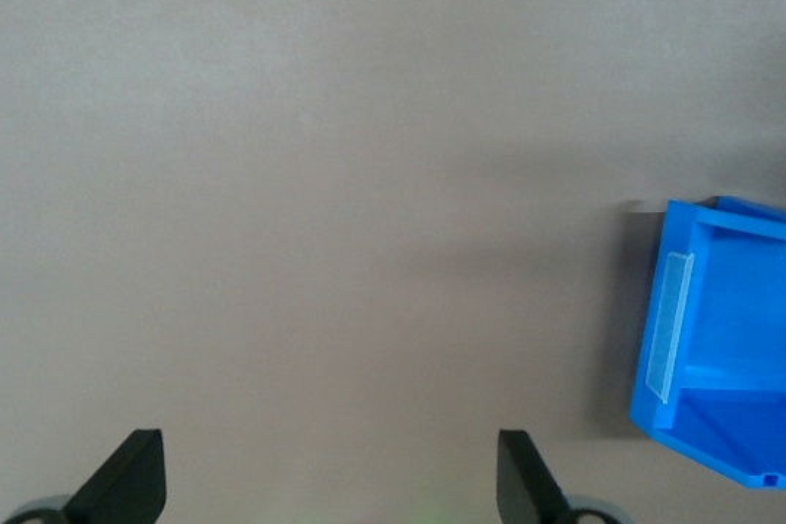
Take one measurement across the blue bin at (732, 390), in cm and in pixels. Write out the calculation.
Real size ≈ 27.2 cm
Edge pixels: (731, 198), (731, 477)
Size in pixels = 477 - 198 = 279 px
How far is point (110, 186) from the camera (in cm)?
59.9
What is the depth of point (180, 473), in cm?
69.1
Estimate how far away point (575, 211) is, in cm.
59.3
